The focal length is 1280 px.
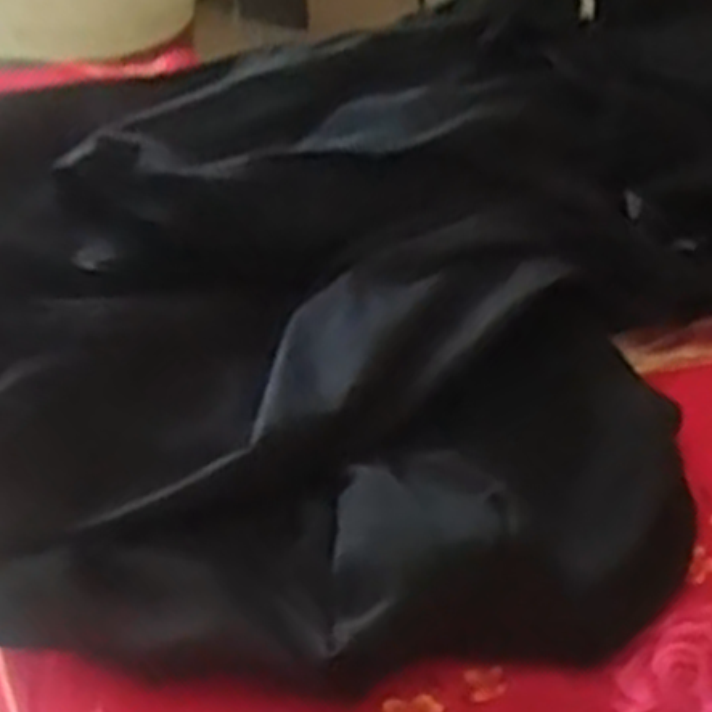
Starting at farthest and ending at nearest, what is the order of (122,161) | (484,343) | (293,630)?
(122,161) → (484,343) → (293,630)

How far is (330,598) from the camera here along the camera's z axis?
0.567 meters

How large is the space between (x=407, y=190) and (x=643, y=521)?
27.9 centimetres

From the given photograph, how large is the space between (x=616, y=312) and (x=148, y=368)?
28.6 centimetres

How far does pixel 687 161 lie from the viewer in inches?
34.09

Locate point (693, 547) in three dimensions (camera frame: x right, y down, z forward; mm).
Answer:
(180, 101, 665)

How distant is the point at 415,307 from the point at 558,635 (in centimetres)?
22.4

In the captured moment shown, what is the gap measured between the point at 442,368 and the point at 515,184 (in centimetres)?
16.1

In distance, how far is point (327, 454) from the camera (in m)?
0.646

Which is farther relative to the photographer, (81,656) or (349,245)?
(349,245)

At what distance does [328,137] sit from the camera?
85.3cm

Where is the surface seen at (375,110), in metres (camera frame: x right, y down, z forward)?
(0.014, -0.160, 0.875)

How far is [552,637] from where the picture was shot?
2.013ft

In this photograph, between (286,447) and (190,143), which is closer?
(286,447)

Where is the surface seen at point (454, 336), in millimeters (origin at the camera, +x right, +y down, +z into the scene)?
(56, -10, 732)

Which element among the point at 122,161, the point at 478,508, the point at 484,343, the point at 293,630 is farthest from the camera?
the point at 122,161

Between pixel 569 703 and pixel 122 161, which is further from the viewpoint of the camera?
pixel 122 161

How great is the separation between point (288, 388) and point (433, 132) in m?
0.254

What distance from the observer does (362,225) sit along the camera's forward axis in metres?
0.807

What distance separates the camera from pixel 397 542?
58.9 centimetres

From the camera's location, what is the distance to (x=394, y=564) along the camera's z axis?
579 mm

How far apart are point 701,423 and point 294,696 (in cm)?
32.7

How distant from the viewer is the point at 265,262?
78.8 centimetres
